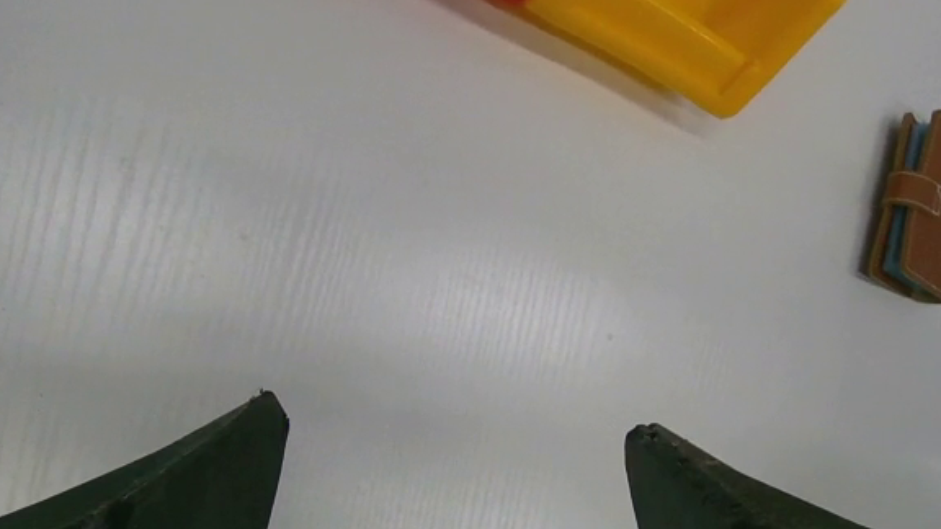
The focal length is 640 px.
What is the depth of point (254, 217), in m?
0.251
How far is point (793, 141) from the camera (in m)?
0.367
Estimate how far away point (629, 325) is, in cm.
32.9
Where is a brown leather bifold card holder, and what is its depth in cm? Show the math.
Pixel: (915, 250)
Opposite edges: (905, 294), (940, 111)
Size in pixels = √((940 − 905)² + (294 − 111)²) = 186 px
True size ≈ 11.1 cm
Distance = focal length × true size ÷ size in pixels = 640 × 11.1 ÷ 186 = 38.2 cm
